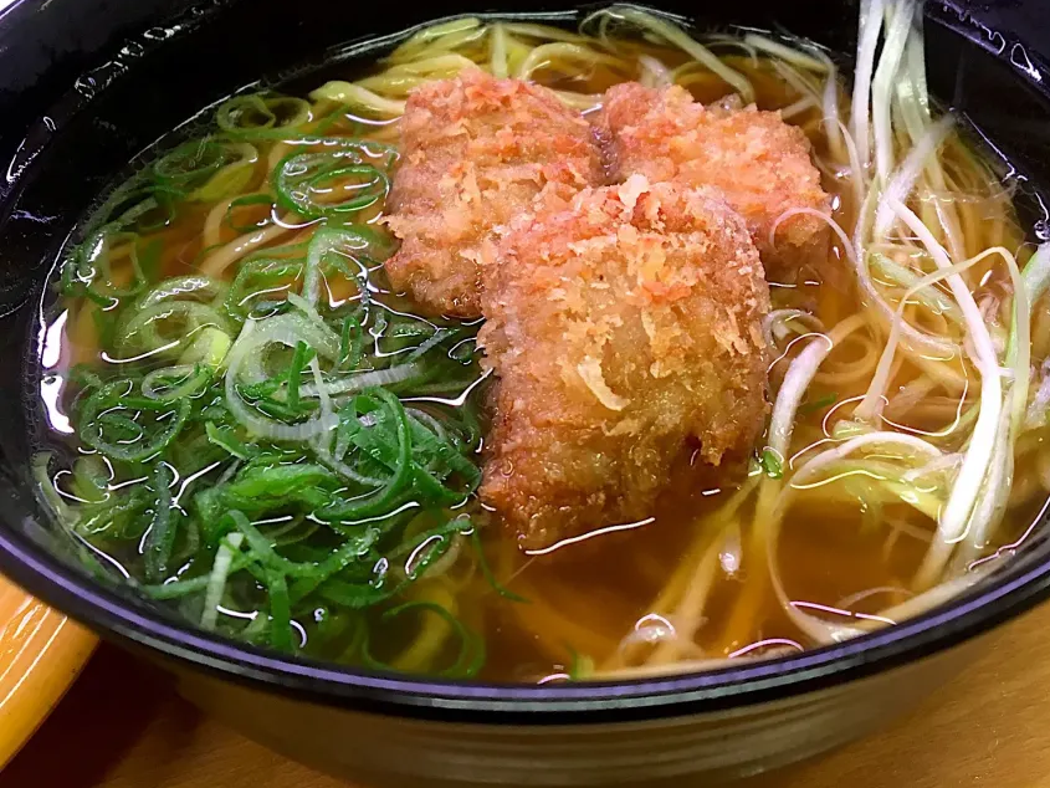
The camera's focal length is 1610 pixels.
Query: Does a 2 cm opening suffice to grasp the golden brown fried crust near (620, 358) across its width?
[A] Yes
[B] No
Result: [B] No
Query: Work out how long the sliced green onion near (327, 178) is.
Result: 1.5 cm
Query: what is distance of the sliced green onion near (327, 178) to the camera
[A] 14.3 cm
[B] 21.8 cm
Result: [B] 21.8 cm
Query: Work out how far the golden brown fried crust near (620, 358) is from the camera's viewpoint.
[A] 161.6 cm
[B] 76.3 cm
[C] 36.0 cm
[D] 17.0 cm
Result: [D] 17.0 cm
